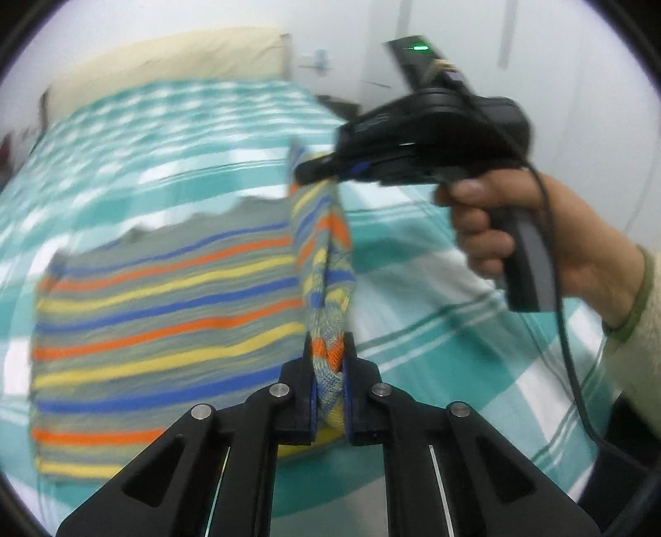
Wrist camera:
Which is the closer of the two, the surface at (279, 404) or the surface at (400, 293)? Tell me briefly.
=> The surface at (279, 404) is closest.
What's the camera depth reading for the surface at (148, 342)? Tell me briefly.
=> Looks like 170 mm.
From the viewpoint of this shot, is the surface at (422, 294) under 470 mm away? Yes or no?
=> yes
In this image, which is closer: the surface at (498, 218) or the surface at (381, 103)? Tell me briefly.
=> Looks like the surface at (498, 218).
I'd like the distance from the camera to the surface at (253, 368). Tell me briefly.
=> The surface at (253, 368) sits about 174 mm away.
